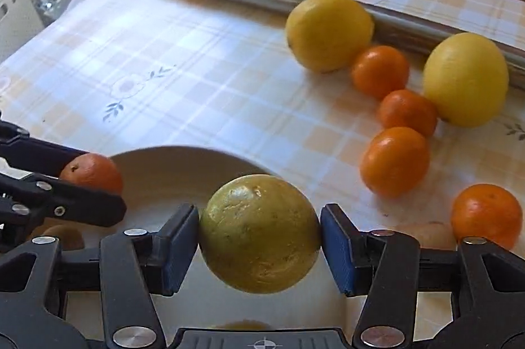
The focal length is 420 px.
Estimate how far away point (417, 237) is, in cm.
18.3
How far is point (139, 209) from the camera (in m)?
0.236
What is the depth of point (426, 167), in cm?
21.1
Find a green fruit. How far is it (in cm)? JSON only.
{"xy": [260, 233], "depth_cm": 12.4}
